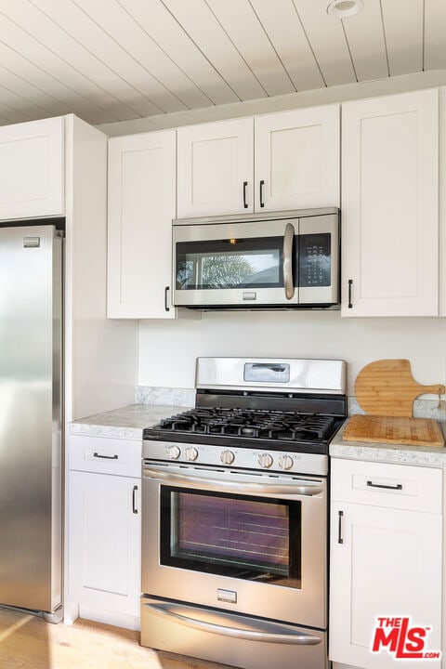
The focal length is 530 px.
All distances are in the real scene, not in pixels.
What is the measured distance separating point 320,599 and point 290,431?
0.63 metres

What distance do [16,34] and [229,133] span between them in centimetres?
95

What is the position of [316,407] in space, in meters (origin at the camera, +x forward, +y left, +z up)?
(2.55, -0.45, -0.35)

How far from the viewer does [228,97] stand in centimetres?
270

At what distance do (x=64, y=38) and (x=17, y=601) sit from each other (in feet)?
8.12

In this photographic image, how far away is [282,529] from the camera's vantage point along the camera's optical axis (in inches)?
80.0

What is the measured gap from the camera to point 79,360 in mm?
2449

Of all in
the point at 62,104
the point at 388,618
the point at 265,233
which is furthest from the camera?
the point at 62,104

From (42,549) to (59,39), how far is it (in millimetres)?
2188

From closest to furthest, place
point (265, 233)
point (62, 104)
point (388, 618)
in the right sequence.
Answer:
1. point (388, 618)
2. point (265, 233)
3. point (62, 104)

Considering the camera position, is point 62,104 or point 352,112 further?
point 62,104

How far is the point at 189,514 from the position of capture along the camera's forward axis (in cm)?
219

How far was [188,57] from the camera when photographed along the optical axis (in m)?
2.29

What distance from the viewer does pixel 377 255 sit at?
221 centimetres

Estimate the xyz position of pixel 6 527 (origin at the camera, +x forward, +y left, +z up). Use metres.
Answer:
(2.43, 1.00, -0.89)

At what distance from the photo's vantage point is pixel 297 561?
2.00m

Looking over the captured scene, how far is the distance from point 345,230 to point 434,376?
806 mm

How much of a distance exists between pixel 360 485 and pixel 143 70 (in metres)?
2.02

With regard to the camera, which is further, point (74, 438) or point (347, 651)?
point (74, 438)

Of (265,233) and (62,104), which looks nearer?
(265,233)

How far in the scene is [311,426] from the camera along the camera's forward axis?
7.33 feet

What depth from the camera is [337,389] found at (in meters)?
2.52

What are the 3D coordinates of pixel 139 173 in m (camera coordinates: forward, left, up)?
(2.60, 0.41, 0.80)
